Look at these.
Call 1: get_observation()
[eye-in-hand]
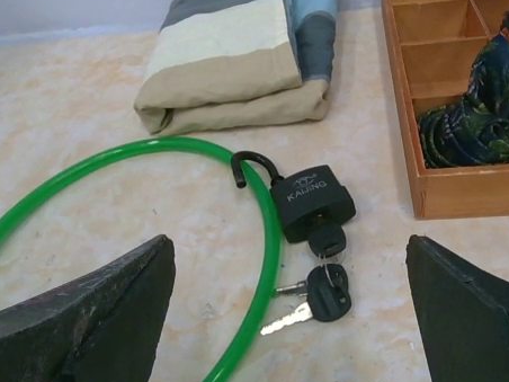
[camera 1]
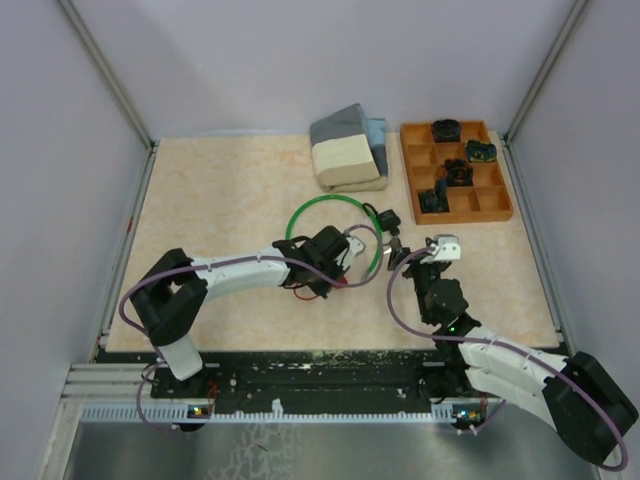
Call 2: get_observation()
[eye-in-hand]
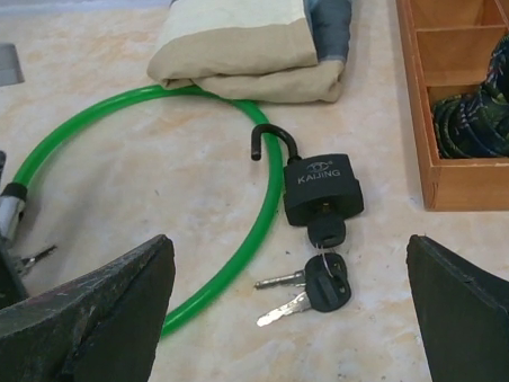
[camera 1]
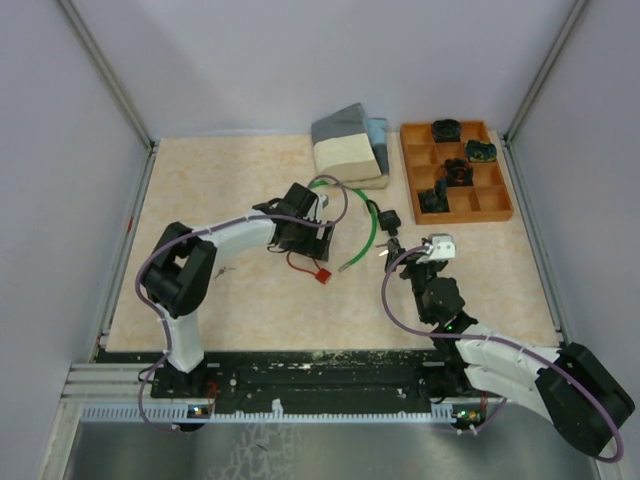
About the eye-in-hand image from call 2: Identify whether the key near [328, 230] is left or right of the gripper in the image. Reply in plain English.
I'm going with right.

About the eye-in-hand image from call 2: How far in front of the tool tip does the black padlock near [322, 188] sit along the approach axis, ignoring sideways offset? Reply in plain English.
About 12.1 centimetres, forward only.

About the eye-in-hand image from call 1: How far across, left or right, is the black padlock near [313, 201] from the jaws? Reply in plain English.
Close to 1.0 centimetres to the right.

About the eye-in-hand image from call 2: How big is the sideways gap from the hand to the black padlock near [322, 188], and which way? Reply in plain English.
For the black padlock near [322, 188]: 1.7 centimetres to the right.

